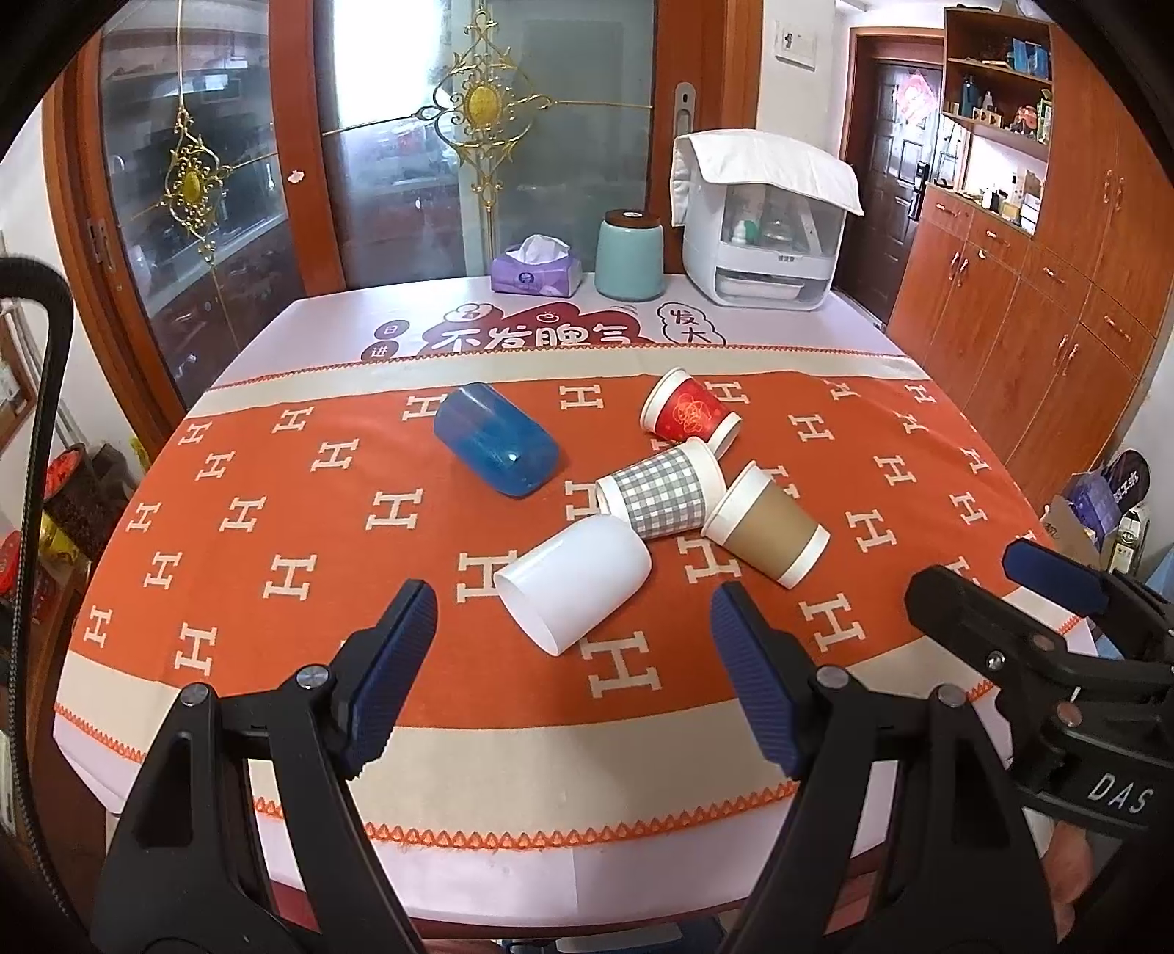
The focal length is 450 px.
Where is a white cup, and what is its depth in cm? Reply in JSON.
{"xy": [573, 583], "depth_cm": 27.5}
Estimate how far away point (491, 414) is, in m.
0.39
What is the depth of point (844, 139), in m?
2.31
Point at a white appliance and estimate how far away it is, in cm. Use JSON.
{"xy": [763, 219], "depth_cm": 61.7}
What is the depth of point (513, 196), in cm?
74.1
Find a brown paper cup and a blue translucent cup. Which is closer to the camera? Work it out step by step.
Brown paper cup: at (767, 525), depth ≈ 30.3 cm
Blue translucent cup: at (495, 439), depth ≈ 37.4 cm
Comparison: 30.3 < 37.4
Closer to the camera: brown paper cup
